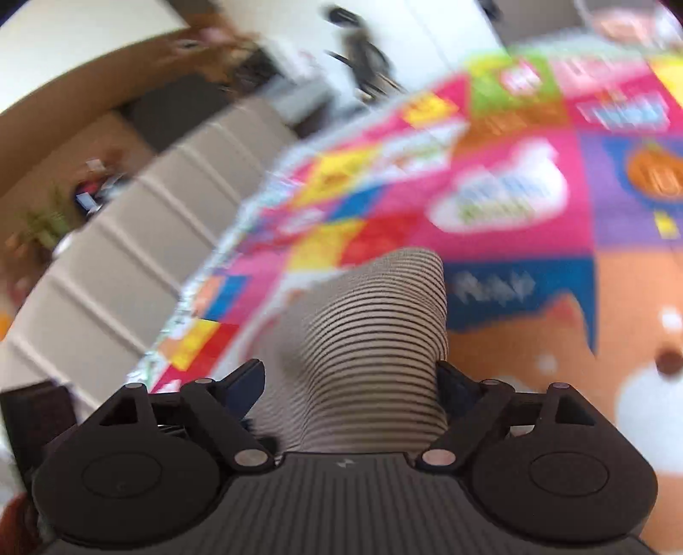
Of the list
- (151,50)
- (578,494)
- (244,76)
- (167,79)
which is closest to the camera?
(578,494)

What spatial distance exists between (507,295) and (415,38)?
80.06 inches

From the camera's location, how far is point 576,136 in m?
0.259

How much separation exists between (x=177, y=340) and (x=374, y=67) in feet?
5.997

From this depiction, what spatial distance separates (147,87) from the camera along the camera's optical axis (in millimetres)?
1174

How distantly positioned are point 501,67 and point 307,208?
532mm

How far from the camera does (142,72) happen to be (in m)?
1.040

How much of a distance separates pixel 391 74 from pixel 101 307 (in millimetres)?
2030

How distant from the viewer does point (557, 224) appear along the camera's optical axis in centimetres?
22.2

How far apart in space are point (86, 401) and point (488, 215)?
2.633 feet

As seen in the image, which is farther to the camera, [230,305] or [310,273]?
[230,305]

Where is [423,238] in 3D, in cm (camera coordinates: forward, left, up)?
(32.2, -8.2, 5.2)

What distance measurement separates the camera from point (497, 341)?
7.87 inches

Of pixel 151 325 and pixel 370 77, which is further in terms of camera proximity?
pixel 370 77

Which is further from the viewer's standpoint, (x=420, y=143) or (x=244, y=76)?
(x=244, y=76)

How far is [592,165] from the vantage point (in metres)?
0.227

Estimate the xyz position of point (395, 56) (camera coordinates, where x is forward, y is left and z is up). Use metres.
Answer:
(1.621, -0.328, 1.482)

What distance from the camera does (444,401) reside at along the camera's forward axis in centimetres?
11.4

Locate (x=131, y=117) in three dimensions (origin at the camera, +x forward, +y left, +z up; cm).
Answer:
(108.3, 98.8, 80.3)

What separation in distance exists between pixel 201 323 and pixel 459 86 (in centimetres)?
72.8

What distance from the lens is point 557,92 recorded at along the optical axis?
0.379 metres

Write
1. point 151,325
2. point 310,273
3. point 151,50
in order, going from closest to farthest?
point 310,273, point 151,325, point 151,50

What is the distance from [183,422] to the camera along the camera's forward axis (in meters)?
0.078
